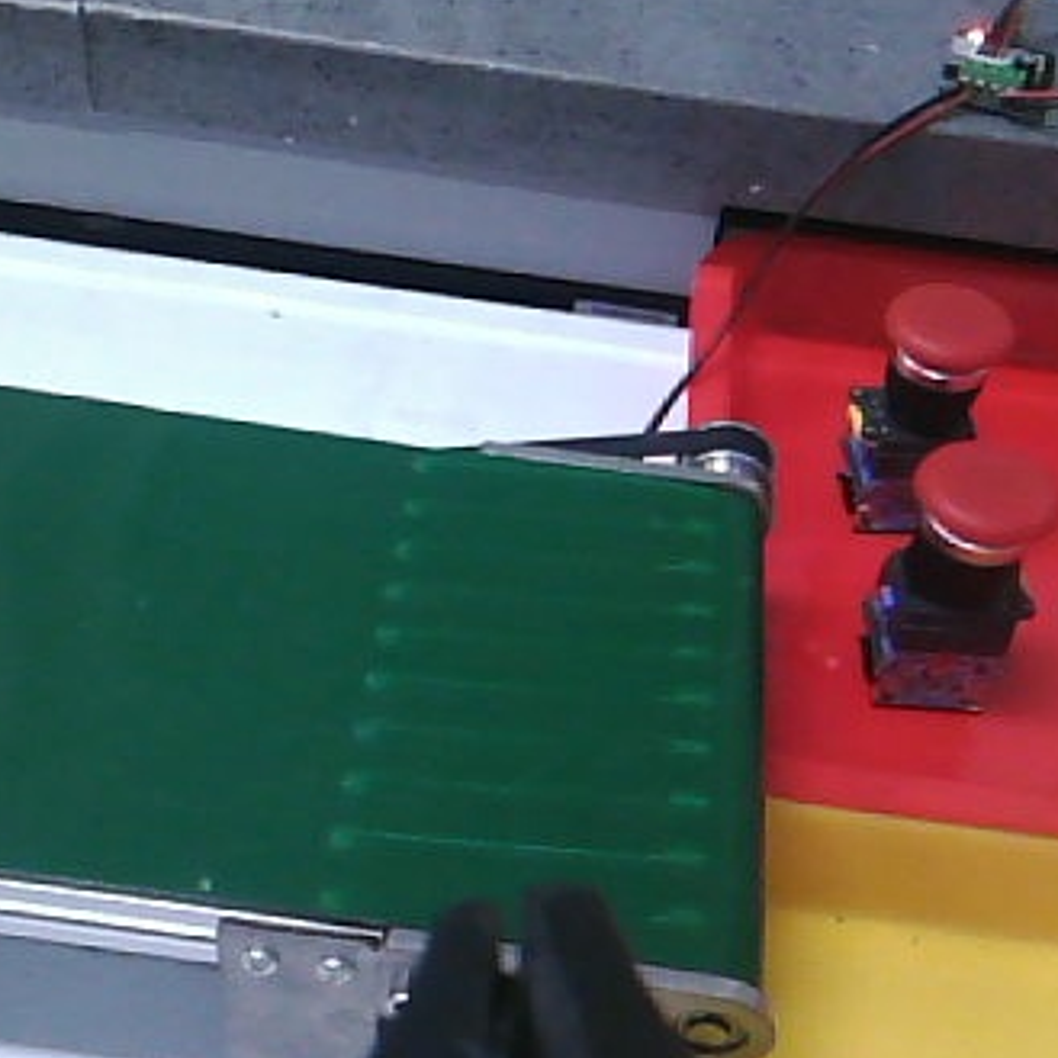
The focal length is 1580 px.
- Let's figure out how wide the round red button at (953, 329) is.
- around 3.6 cm
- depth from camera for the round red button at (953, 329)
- around 46.6 cm
